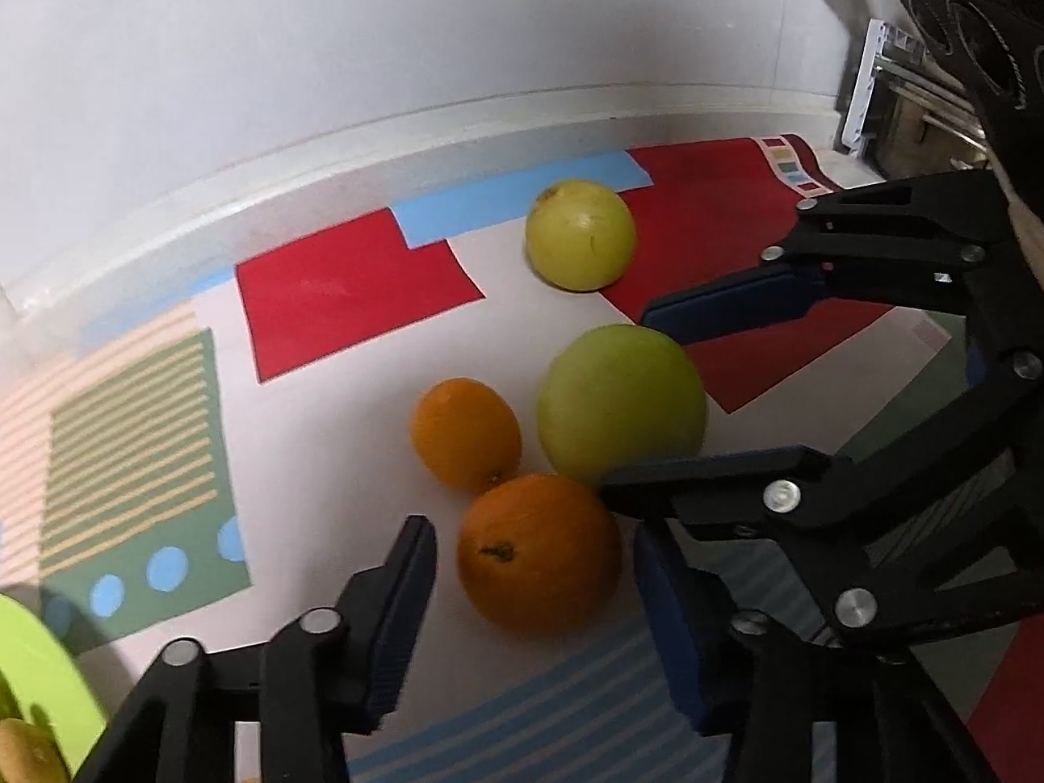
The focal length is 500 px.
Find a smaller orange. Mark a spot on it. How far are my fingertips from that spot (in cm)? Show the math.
Where the fingertips would meet: at (533, 530), depth ≈ 13.1 cm
Smaller orange: at (466, 433), depth ≈ 13.9 cm
Ahead = object depth - fingertip depth = 13.9 - 13.1 = 0.8 cm
Right of the fingertips ≈ -1.9 cm
Down from the fingertips ≈ -2.6 cm
Straight-line distance = √(ahead² + right² + down²) = √(0.8² + (-1.9)² + (-2.6)²) = 3.3 cm
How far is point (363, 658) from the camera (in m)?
0.067
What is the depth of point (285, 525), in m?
0.141
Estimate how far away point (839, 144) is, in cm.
41.6
